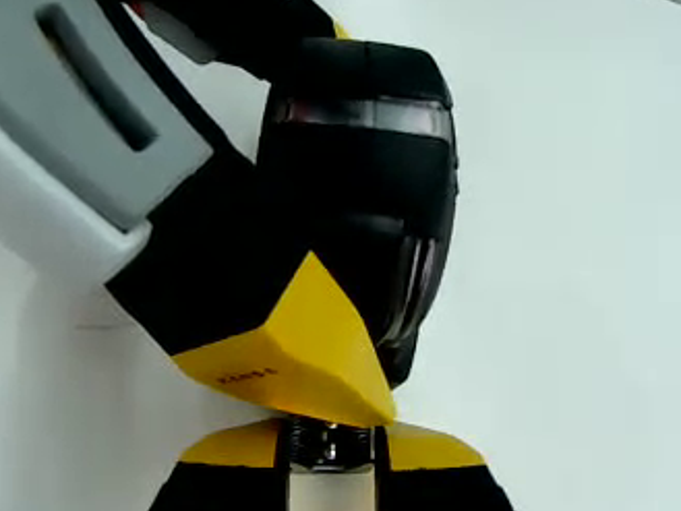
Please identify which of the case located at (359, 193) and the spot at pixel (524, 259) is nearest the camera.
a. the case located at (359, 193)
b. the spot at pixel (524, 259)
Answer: a.
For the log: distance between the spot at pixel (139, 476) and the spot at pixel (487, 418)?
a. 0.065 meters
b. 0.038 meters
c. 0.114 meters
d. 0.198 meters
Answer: c.
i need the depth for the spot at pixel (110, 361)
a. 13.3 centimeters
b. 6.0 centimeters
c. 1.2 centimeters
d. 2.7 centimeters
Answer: a.
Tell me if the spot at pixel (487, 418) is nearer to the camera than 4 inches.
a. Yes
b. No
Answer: b.
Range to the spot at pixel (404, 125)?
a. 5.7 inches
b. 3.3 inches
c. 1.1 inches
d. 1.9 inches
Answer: b.
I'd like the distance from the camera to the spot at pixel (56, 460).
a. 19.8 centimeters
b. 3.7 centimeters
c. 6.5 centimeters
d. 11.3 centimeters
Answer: d.
